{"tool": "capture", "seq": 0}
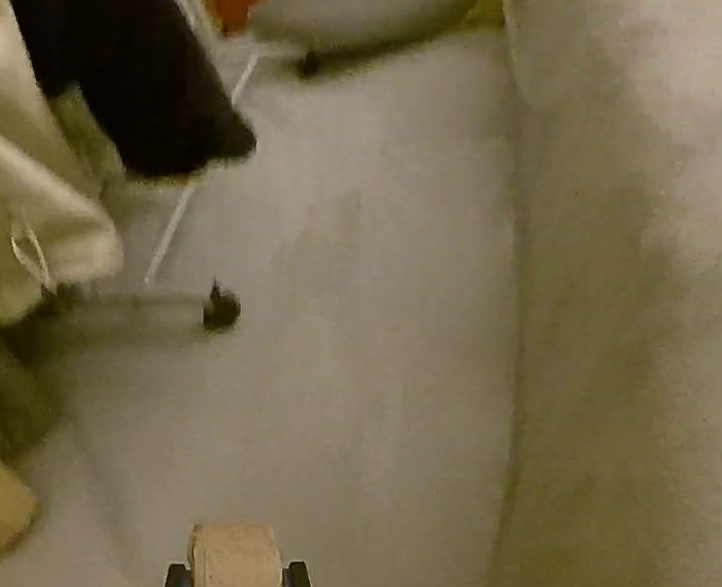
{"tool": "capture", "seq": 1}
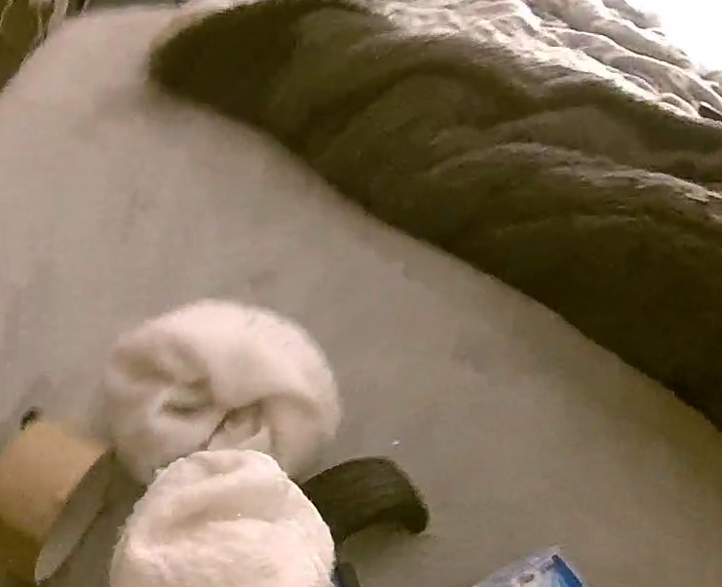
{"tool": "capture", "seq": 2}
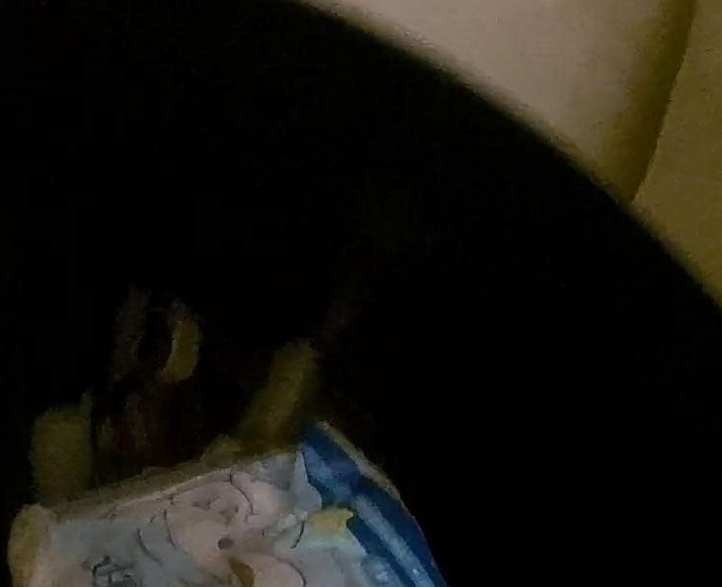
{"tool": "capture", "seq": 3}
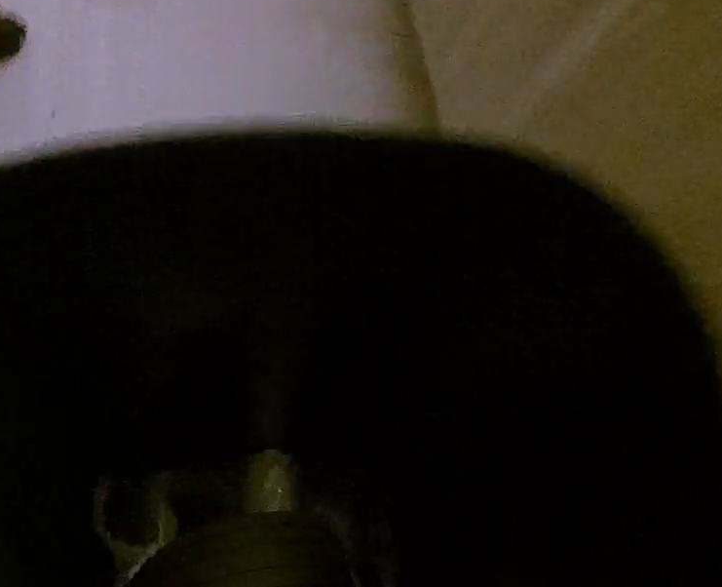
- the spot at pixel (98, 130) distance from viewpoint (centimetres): 46.7
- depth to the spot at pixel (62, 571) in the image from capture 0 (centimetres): 57.1
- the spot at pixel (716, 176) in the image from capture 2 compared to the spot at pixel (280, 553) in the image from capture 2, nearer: spot at pixel (280, 553) in the image from capture 2
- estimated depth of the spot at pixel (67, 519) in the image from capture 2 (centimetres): 9.1
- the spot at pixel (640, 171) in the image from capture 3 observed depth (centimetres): 14.6
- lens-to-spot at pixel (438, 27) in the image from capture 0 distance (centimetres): 121.5
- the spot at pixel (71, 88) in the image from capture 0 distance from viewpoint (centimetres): 45.2
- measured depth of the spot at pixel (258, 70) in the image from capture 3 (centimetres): 50.4
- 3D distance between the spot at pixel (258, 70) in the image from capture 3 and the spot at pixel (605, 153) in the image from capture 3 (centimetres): 40.5
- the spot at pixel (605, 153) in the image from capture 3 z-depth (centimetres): 16.4
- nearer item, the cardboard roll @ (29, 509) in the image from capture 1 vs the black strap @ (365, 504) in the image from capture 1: cardboard roll
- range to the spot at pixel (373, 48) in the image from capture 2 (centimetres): 9.0
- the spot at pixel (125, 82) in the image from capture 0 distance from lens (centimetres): 44.7
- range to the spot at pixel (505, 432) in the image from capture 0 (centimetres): 61.5
